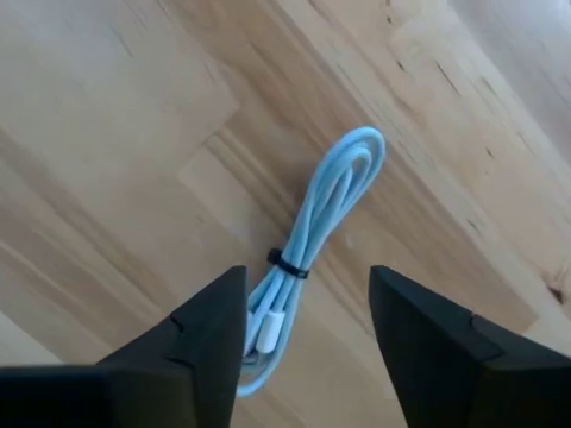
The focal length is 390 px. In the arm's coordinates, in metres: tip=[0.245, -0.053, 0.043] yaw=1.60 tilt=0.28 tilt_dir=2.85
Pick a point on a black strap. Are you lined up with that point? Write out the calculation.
Black strap: at (274, 256)
Going straight down, the gripper lands at: (296, 253)
Gap right in the image ~ -0.008 m
Gap up in the image ~ -0.003 m
Image right, in the arm's axes = (cos(yaw), sin(yaw)) = (cos(1.60), sin(1.60)) = (-0.029, 1.000)
Image up, in the arm's axes = (-sin(yaw), cos(yaw)) = (-1.000, -0.029)
Move = gap right * image right + gap up * image up = -0.008 * (-0.029, 1.000) + (-0.003) * (-1.000, -0.029) = (0.003, -0.008) m
Target = tip + move = (0.245, -0.053) + (0.003, -0.008) = (0.248, -0.061) m
Length of the move = sqrt(0.003**2 + (-0.008)**2) = 0.009 m
Lined up (within 0.02 m)? 0.009 < 0.02, so yes
